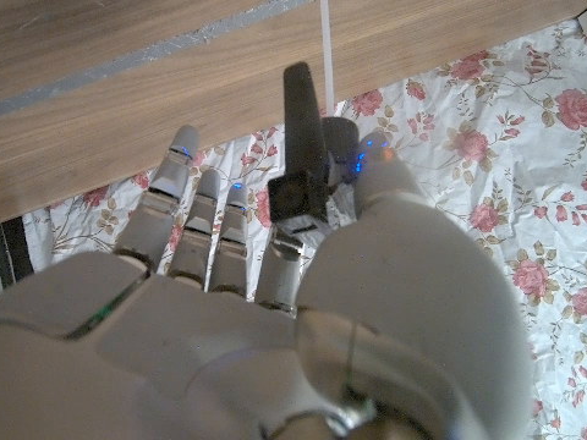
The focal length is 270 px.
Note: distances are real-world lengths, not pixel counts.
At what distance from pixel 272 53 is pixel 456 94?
1.362 ft

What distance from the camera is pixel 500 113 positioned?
56.9cm

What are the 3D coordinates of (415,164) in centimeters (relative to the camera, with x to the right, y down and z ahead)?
(22.7, -9.7, 55.3)

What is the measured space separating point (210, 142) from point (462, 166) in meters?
0.474

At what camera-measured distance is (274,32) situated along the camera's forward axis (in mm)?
323

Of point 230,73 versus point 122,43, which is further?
point 230,73

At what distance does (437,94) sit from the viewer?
0.585m

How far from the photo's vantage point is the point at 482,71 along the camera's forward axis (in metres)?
0.596

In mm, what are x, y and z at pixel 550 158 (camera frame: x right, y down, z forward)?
(460, -102, 554)

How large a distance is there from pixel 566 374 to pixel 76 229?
3.022 ft

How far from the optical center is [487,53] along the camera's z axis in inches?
24.23

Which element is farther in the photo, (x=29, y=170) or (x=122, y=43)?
(x=29, y=170)

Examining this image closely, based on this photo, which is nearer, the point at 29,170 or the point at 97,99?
the point at 97,99

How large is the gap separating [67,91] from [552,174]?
2.469 ft

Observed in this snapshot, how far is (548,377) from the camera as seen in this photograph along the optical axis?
505 mm

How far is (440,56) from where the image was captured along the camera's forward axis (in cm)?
55.9

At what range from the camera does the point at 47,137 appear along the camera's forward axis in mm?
317
